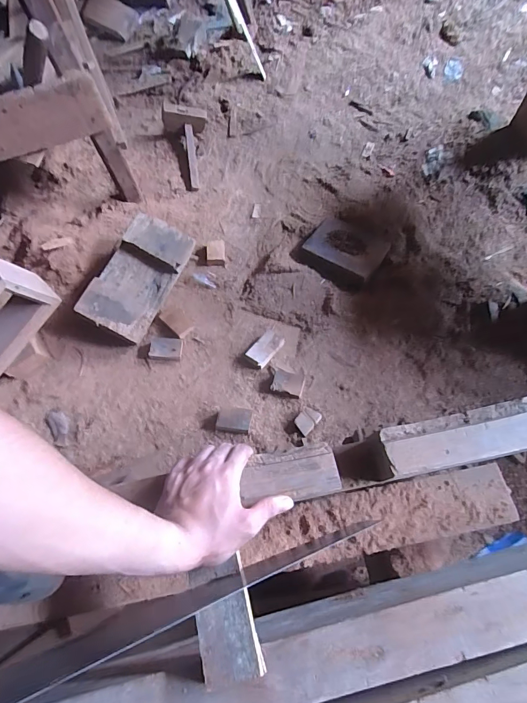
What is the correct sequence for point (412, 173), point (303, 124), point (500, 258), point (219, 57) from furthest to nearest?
point (219, 57), point (303, 124), point (412, 173), point (500, 258)

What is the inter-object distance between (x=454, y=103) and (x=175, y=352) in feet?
4.003

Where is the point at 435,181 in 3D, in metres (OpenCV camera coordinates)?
(0.488, -0.481, 1.127)

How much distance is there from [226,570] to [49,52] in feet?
3.012

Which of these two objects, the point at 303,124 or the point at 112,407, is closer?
the point at 112,407

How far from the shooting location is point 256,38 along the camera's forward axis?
1.415 metres

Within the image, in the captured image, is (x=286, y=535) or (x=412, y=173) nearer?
(x=286, y=535)

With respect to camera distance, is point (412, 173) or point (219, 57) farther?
point (219, 57)

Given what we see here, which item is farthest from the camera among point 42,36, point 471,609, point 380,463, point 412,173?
point 412,173

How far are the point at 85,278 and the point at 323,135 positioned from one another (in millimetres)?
847

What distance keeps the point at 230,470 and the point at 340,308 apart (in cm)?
66.5

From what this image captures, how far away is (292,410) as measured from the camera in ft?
2.813

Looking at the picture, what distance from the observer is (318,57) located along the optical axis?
4.650 ft

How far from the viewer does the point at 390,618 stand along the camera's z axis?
352 mm

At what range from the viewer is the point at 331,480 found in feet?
1.326

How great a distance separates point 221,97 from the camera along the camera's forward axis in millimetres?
1325

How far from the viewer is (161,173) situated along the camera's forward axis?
3.831 ft

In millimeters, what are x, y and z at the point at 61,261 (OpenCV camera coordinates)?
(-504, -223, 992)

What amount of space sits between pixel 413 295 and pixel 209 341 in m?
0.507

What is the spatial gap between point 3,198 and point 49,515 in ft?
4.267

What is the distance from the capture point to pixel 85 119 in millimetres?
844

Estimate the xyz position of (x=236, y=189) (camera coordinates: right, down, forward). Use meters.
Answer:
(-0.079, -0.471, 1.159)

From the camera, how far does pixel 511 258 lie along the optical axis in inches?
40.24
